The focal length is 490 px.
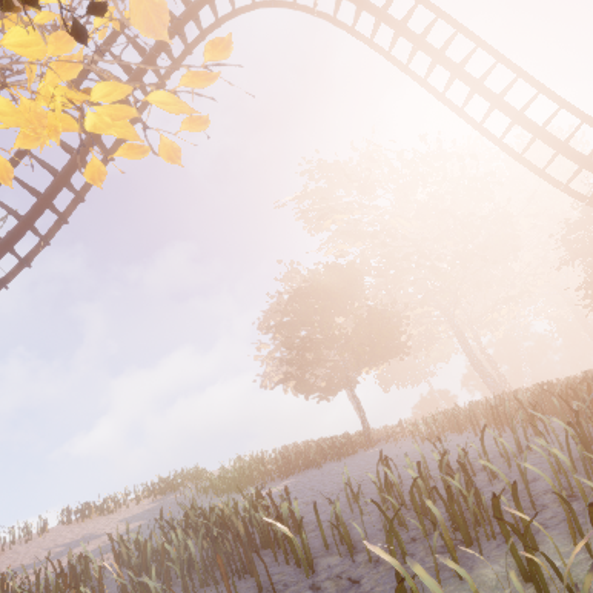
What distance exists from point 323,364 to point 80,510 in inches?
706

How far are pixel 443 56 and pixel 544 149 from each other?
44808 mm

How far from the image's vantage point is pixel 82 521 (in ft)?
96.0

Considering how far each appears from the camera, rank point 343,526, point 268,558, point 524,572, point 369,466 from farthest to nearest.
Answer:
point 369,466, point 268,558, point 343,526, point 524,572

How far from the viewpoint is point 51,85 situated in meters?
4.89

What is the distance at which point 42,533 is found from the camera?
27.5 metres

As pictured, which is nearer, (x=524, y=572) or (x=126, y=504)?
(x=524, y=572)

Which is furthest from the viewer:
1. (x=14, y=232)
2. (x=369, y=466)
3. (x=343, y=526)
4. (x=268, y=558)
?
(x=369, y=466)

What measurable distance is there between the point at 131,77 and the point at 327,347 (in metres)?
18.4

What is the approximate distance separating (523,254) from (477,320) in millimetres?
8095

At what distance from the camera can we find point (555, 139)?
16265 mm

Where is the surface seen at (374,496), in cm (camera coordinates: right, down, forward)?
(181, 469, 1124)

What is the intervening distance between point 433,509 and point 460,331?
35.5m

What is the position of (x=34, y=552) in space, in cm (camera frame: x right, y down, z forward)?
(-1210, 1187, 2223)

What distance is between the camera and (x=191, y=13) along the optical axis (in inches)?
702

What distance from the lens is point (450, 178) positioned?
39.5m

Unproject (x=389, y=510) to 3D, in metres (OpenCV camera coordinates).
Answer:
(1.82, 4.22, 9.45)

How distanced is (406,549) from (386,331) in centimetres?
2298

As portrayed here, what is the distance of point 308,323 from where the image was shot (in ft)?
104

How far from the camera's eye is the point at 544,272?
47916mm

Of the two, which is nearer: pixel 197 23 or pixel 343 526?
pixel 343 526

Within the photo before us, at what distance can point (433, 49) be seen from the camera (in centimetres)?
1754

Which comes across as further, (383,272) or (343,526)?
(383,272)
